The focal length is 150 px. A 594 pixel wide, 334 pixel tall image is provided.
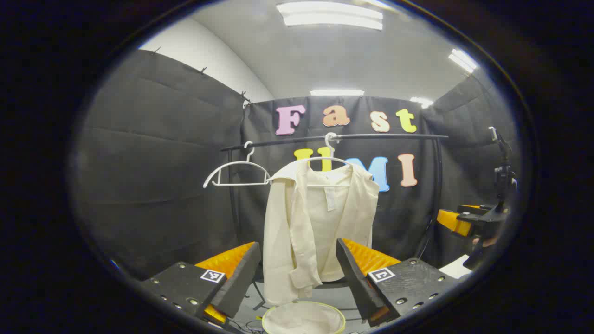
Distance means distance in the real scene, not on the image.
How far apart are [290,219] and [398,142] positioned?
98.6cm

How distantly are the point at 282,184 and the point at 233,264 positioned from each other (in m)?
0.317

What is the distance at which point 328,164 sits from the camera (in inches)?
43.81

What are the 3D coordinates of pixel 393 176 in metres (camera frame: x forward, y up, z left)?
(0.873, -0.052, -0.668)

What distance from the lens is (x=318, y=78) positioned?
2.366 meters

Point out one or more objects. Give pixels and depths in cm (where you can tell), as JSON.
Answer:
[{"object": "black rail", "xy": [371, 136], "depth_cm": 46.5}, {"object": "white wire hanger", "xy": [325, 160]}, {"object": "cream long-sleeved shirt", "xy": [315, 232]}]

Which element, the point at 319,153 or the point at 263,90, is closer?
the point at 319,153

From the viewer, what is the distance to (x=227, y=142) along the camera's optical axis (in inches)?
45.10

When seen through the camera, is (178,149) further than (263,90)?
No

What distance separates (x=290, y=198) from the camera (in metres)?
0.403

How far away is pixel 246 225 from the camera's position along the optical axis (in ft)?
3.565

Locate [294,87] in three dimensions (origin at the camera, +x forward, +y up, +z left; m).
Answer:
(2.637, 1.913, 0.051)

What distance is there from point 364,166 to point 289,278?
91.8 centimetres

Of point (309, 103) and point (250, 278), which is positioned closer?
point (250, 278)

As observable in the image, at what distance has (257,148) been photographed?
1249 millimetres

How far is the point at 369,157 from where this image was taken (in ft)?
3.239

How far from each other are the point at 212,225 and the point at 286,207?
781 mm

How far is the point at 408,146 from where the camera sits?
84.6 centimetres
